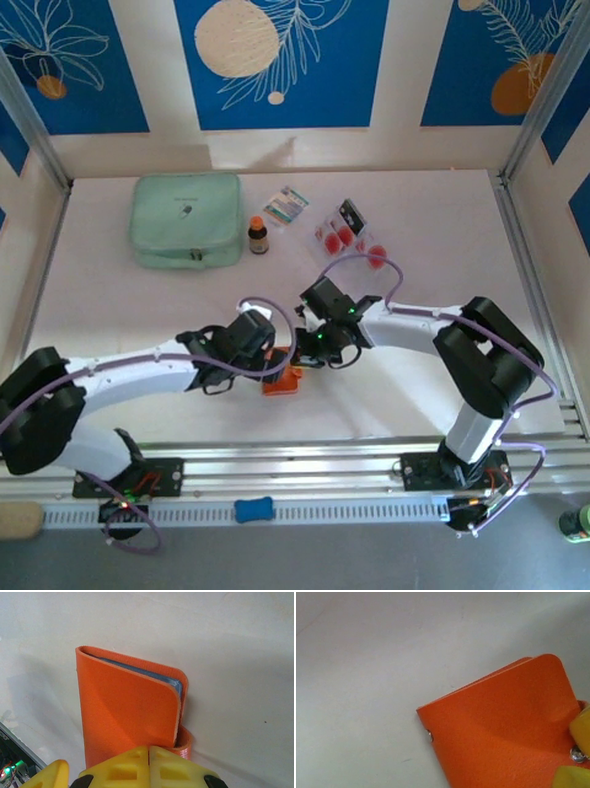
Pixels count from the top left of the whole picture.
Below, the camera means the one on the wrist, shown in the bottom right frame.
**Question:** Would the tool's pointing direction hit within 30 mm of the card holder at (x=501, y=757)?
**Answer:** no

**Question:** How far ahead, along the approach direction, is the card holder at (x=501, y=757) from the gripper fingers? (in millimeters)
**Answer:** 31 mm

